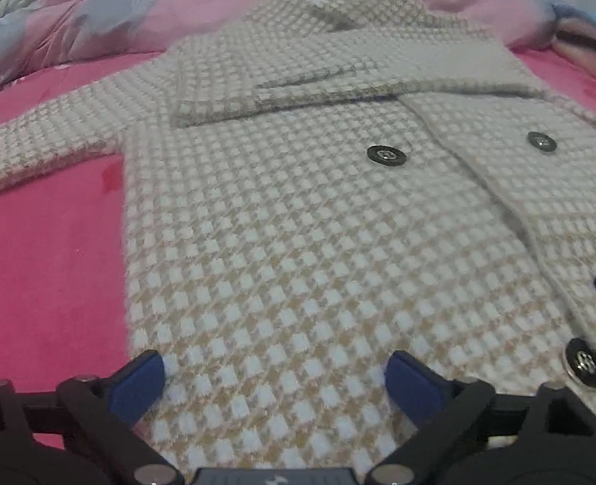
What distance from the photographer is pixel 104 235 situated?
8.73 inches

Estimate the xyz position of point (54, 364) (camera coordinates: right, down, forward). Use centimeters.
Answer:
(-11.4, 5.6, 15.7)

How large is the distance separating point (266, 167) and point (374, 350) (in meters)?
0.14

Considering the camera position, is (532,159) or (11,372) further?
(532,159)

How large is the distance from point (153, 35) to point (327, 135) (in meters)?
0.34

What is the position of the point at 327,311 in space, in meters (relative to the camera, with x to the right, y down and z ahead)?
(0.013, 0.030, 0.174)

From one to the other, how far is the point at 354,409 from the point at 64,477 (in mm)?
111

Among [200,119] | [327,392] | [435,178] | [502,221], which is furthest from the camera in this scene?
[200,119]

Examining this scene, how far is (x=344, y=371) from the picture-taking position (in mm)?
152

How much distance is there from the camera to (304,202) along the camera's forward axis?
9.03 inches

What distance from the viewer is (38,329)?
0.17 meters

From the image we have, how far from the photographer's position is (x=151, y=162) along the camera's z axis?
0.26 m

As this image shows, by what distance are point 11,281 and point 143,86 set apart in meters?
0.26

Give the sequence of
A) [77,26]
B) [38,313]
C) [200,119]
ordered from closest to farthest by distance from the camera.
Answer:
[38,313]
[200,119]
[77,26]

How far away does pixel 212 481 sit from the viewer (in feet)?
0.19

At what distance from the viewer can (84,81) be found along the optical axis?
430 millimetres

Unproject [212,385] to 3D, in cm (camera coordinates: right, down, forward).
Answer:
(-3.3, 5.6, 14.9)

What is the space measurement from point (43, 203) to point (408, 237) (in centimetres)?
24.8

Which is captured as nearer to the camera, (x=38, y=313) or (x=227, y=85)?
(x=38, y=313)

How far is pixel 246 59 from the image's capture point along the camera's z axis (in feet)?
1.20

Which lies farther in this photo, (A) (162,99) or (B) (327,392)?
(A) (162,99)

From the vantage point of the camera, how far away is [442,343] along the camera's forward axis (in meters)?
0.16

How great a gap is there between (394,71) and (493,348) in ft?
0.91
